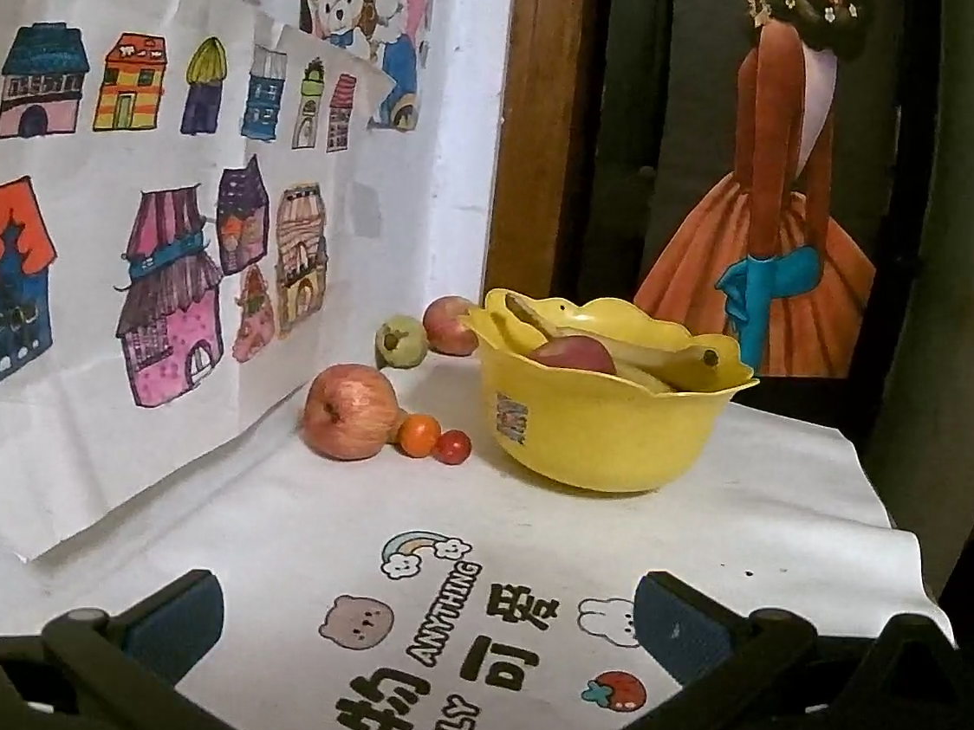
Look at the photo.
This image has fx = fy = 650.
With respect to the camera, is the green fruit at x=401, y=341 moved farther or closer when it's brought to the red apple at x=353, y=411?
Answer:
closer
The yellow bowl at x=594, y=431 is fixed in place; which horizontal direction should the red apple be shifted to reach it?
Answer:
right
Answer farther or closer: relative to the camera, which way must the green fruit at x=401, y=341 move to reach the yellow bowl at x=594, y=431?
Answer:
closer
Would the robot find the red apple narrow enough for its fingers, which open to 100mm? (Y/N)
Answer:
Y
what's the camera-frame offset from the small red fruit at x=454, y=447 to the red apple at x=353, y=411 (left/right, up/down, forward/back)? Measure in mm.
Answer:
68 to the left, then 25 up, then 35 back
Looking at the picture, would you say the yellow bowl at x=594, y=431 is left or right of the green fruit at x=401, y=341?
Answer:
right
